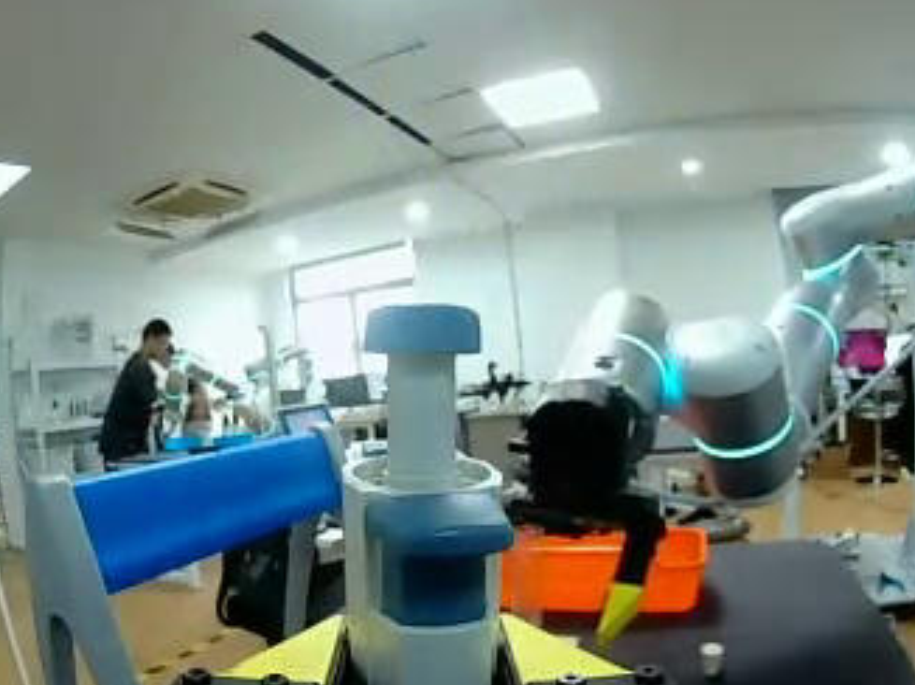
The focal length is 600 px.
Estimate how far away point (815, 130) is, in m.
3.199
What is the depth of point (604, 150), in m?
3.797
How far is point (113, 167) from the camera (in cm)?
328.6
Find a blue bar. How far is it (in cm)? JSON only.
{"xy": [155, 517], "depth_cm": 33.7}
